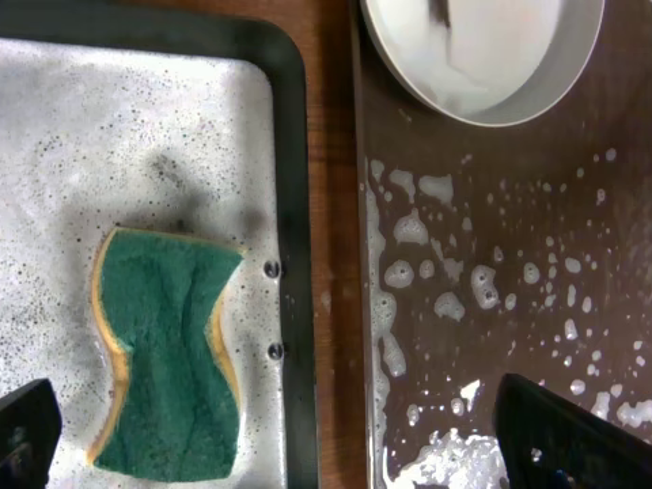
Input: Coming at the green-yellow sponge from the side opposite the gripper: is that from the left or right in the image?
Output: left
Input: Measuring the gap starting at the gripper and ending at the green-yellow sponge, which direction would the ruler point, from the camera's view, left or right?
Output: left
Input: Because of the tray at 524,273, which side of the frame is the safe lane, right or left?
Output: left
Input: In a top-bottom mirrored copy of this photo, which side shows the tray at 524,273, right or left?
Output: right
